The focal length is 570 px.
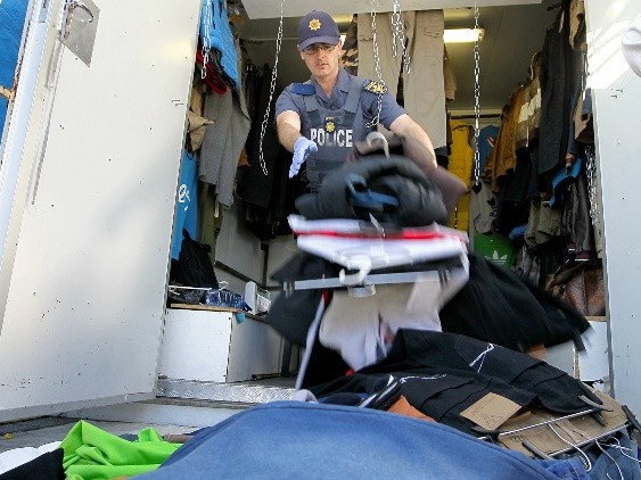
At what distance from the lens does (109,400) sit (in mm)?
1993

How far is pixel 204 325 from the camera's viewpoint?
2.56 metres

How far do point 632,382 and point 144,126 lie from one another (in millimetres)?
2073

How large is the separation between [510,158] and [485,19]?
0.94 meters

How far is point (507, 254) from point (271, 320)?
353 centimetres

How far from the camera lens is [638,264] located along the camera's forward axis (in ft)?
7.07

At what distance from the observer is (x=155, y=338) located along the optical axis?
235cm

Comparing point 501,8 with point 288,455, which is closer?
point 288,455

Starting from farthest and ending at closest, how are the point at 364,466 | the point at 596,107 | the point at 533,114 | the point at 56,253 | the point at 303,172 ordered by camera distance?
the point at 533,114, the point at 596,107, the point at 303,172, the point at 56,253, the point at 364,466

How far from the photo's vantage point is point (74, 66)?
5.61ft

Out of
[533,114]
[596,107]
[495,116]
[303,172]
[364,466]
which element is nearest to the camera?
[364,466]

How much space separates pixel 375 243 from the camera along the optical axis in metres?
0.88

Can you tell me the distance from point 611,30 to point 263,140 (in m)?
2.26

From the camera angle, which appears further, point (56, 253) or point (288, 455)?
point (56, 253)

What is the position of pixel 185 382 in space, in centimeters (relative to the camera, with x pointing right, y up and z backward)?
(-57, -60, -238)

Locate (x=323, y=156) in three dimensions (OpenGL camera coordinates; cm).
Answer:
(1, 26, -179)

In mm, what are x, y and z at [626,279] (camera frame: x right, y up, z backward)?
(1178, -151, -2213)

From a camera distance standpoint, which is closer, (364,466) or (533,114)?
(364,466)

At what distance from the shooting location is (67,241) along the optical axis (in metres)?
1.71

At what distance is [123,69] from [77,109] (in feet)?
1.11

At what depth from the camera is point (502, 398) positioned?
0.79 metres

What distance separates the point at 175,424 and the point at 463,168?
297 centimetres

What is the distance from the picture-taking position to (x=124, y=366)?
6.90 feet
